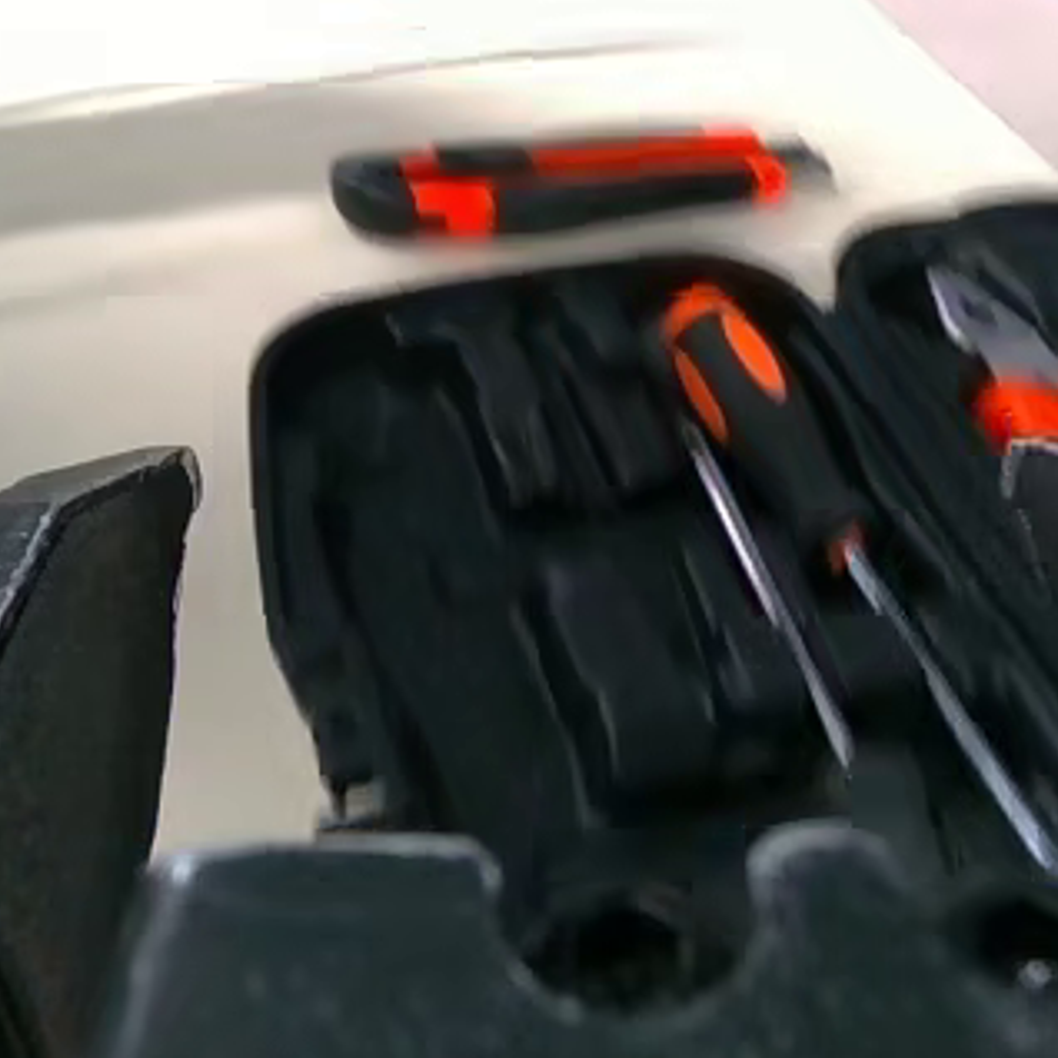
how long the orange-and-black utility knife at (484, 187) is?
A) 4.3 cm
B) 15.7 cm
C) 2.2 cm
D) 8.2 cm
B
What is the depth value of the orange-and-black utility knife at (484, 187)?
A) 38.3 cm
B) 17.4 cm
A
From where this photo was taken, how far away is the screwdriver at (750, 407)?
A) 30.0 cm
B) 8.9 cm
C) 13.3 cm
D) 20.0 cm
A
Roughly how far is the orange-and-black utility knife at (484, 187) from the screwdriver at (750, 407) in the actual scene?
A) 30.0 cm
B) 46.6 cm
C) 19.2 cm
D) 12.4 cm
D
